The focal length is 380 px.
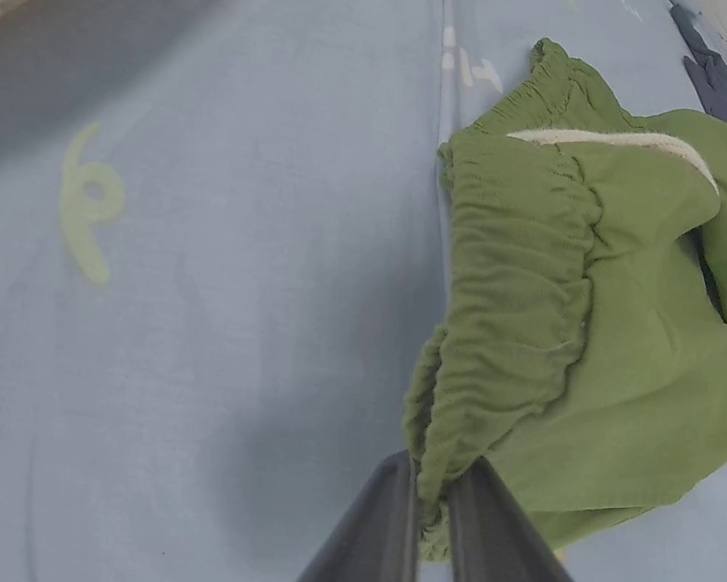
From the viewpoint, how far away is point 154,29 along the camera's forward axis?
12.6 centimetres

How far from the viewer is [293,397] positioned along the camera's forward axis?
121mm

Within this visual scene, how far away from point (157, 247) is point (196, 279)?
16 millimetres

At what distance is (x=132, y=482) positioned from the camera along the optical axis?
0.324ft

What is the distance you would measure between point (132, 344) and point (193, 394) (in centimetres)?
2.3

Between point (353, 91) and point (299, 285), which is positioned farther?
point (353, 91)

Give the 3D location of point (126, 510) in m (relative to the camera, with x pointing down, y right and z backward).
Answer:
(0.063, -0.070, -0.096)

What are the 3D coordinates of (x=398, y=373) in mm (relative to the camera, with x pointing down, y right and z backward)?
(29, 12, -135)

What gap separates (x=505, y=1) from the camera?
22.1cm

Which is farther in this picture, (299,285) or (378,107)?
(378,107)

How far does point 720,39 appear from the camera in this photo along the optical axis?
25.92 inches

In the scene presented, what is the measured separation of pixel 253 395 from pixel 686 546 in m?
0.294

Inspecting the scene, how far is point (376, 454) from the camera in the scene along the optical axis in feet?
0.414

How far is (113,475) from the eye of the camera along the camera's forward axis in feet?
0.319

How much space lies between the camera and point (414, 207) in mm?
152

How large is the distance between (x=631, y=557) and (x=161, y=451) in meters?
0.234

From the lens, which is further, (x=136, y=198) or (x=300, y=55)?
(x=300, y=55)

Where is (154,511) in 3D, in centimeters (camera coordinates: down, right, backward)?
(6.4, -6.3, -9.9)

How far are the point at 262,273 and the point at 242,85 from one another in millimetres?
75

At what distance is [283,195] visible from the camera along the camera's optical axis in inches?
5.26

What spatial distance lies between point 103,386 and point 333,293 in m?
0.078
